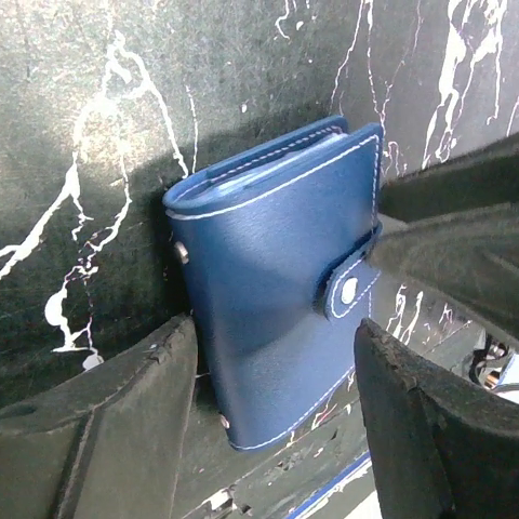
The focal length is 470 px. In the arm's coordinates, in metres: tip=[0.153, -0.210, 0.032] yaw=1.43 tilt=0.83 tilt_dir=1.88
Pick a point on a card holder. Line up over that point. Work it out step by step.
Card holder: pixel (274, 213)
Where the gripper would land: (272, 319)
Offset right in the image ≈ -0.001 m
Offset up in the image ≈ 0.038 m
Image right, in the arm's axes = (cos(yaw), sin(yaw)) = (cos(1.43), sin(1.43)) = (0.140, 0.990)
Image up, in the arm's axes = (-sin(yaw), cos(yaw)) = (-0.990, 0.140)
Move = offset right × image right + offset up × image up = -0.001 × (0.140, 0.990) + 0.038 × (-0.990, 0.140) = (-0.038, 0.004) m
New position = tip + move = (0.153, -0.210) + (-0.038, 0.004) = (0.115, -0.206) m
Length of the move = √((-0.038)² + 0.004²) = 0.038 m
Lined up before moving (within 0.02 m)? 0.038 ≥ 0.02, so no
